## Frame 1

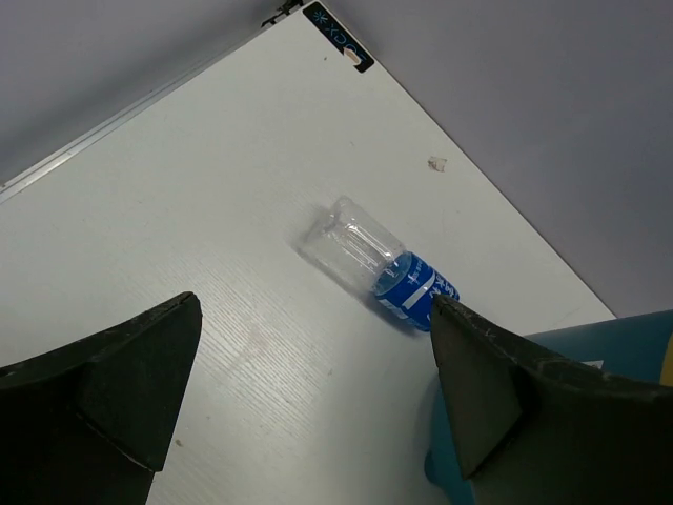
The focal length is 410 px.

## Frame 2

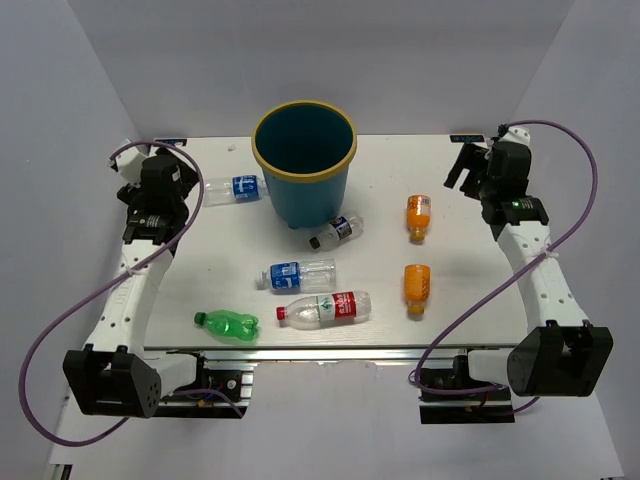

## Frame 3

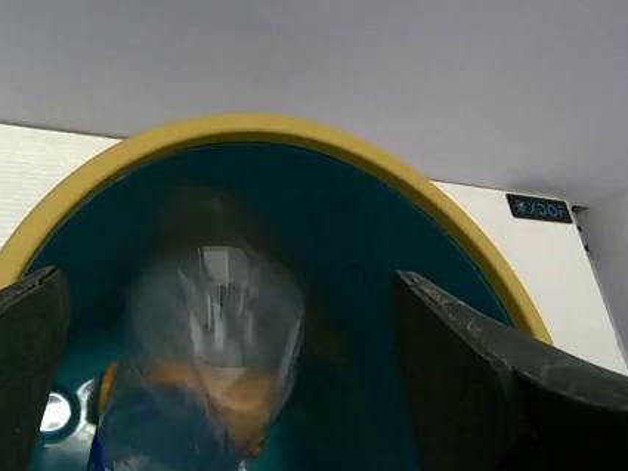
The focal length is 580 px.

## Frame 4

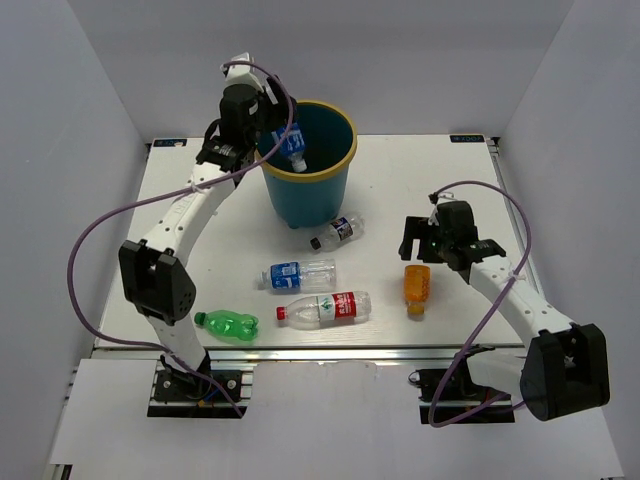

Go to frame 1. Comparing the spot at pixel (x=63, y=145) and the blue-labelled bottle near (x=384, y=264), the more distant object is the blue-labelled bottle near (x=384, y=264).
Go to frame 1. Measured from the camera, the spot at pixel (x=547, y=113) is 0.466 m away.
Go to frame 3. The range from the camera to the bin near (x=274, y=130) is 0.246 m.
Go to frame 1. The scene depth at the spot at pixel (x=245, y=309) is 0.403 m.
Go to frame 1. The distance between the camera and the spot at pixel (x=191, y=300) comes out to 0.142 m.
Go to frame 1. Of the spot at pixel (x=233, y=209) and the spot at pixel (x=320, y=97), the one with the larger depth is the spot at pixel (x=320, y=97).
